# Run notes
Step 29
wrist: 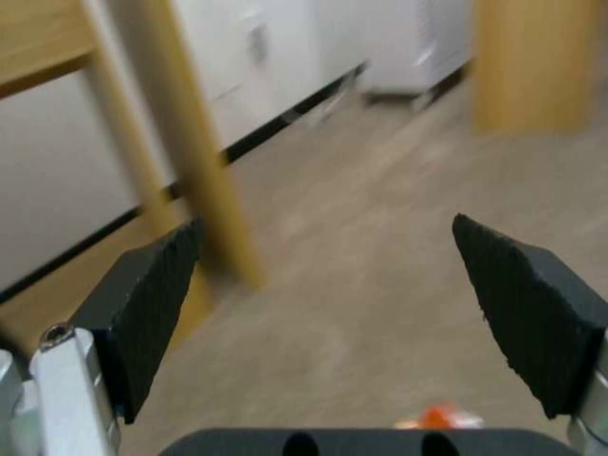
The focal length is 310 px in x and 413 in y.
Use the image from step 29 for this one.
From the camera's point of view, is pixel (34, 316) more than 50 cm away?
yes
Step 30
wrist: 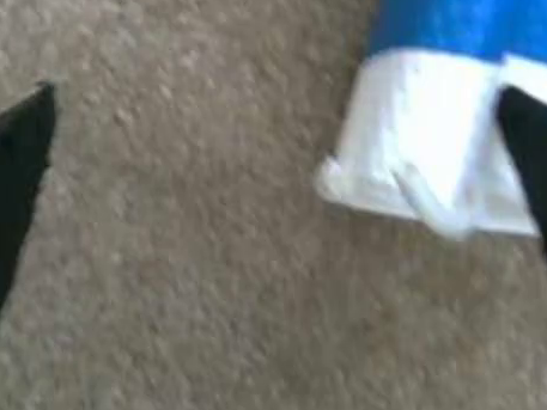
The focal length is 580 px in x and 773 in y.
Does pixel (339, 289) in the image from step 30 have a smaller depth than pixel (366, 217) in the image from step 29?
yes
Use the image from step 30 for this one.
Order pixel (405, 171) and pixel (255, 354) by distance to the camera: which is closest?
pixel (405, 171)
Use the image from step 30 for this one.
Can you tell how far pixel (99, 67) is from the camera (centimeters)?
14.8
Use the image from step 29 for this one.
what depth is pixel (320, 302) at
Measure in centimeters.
56.7
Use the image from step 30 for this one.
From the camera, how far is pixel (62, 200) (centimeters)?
14.8
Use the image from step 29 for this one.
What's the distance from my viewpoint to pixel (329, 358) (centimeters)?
47.6
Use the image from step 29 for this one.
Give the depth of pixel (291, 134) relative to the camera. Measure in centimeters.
131.0
